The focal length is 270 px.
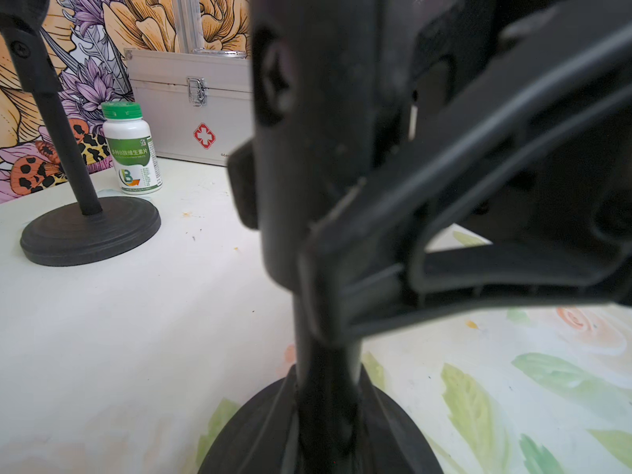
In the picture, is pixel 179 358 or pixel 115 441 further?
pixel 179 358

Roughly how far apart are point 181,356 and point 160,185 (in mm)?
302

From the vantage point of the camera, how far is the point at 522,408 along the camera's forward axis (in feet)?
0.523

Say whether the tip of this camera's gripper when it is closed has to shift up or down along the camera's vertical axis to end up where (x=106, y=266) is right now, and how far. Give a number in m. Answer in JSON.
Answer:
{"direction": "up", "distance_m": 0.023}

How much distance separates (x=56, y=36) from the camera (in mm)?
403

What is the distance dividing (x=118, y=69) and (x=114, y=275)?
1.432ft

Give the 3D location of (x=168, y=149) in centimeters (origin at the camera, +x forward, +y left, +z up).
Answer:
(51.4, 27.8, 15.5)

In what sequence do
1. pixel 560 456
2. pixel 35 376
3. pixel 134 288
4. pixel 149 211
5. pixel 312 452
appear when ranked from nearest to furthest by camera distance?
pixel 312 452
pixel 560 456
pixel 35 376
pixel 134 288
pixel 149 211

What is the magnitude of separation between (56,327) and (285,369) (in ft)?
0.560

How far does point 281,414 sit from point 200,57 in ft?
1.633

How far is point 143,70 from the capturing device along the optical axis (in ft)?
1.492

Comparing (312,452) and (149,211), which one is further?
(149,211)

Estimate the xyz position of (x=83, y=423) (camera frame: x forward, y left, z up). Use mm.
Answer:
(153, 126, -95)

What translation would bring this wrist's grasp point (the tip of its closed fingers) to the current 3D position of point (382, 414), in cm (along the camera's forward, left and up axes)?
(-2.7, -1.2, 0.4)

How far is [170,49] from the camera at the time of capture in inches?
23.19

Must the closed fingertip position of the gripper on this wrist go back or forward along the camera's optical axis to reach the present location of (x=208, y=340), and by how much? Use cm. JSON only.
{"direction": "forward", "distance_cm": 10.1}

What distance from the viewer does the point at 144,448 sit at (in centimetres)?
14.4

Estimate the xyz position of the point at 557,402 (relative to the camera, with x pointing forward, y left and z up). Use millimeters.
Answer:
(162, -153, -98)

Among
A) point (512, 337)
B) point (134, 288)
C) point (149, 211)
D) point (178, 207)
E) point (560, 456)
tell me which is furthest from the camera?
point (178, 207)

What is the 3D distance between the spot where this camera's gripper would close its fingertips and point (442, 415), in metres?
0.105

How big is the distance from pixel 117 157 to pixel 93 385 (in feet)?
0.959

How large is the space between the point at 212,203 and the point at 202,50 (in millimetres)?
456

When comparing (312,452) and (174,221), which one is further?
(174,221)

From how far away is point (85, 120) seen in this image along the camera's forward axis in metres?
0.464

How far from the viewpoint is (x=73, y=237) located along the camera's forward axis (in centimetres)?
26.8

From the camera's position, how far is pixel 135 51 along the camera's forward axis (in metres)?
0.443

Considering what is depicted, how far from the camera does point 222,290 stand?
9.41 inches
